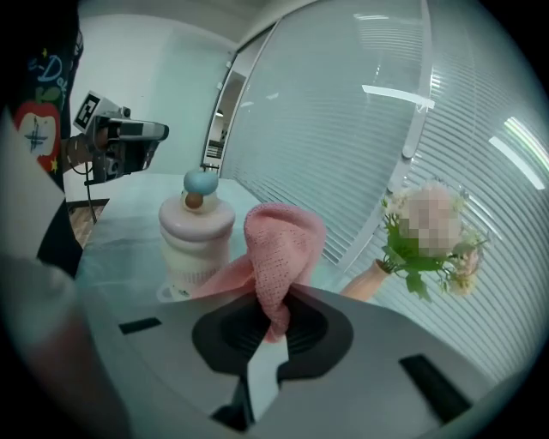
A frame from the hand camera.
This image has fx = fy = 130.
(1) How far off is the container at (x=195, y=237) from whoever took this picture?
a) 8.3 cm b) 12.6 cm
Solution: a)
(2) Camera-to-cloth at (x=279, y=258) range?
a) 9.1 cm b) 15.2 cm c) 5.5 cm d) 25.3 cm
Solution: a)
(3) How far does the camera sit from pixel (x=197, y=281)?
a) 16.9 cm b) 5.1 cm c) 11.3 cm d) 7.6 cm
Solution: c)
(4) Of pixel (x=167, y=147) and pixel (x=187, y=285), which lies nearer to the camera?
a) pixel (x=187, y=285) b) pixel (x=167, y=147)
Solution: a)
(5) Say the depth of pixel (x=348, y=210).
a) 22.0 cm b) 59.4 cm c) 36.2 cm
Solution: c)
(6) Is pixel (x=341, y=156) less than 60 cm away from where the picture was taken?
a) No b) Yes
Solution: b)
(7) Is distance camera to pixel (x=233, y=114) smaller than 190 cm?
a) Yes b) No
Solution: a)
